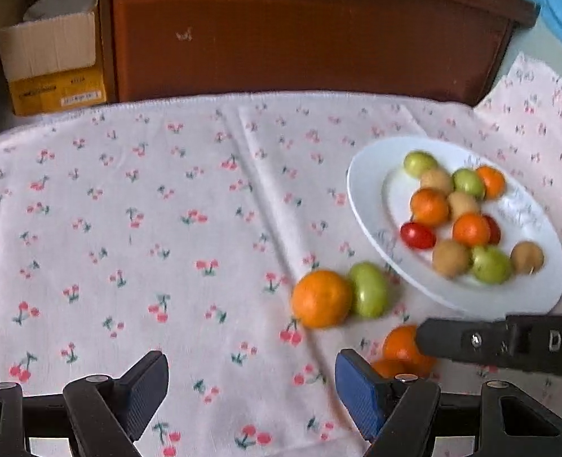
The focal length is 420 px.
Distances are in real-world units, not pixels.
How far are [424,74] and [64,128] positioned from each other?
385mm

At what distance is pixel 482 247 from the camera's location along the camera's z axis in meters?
0.27

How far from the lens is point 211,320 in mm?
235

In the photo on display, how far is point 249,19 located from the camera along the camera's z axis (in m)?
0.35

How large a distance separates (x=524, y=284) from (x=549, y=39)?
0.32 metres

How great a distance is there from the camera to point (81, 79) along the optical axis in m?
0.47

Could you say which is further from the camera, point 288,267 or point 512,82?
point 512,82

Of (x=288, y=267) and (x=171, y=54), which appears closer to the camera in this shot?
(x=288, y=267)

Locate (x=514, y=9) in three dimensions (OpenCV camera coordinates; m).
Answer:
(0.271, -0.255, 0.383)

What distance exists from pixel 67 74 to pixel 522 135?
22.07 inches

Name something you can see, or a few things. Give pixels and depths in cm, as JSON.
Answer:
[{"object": "small orange", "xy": [402, 346], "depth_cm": 21.5}, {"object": "green fruit", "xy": [370, 289], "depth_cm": 24.3}, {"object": "white plate", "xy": [529, 288], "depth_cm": 28.2}, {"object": "open cardboard box", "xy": [49, 48], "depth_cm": 41.2}, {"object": "brown wooden cabinet", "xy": [299, 31], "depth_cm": 37.3}]

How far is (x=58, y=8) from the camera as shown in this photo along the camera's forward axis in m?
0.51

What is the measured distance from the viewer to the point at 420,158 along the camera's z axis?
1.122 feet

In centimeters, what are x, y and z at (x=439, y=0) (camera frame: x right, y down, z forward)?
(16.8, -24.0, 37.2)

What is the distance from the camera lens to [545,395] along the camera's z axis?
22.5 cm

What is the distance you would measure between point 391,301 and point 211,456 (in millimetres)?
149

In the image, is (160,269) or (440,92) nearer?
(160,269)

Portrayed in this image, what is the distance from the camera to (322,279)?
0.23m
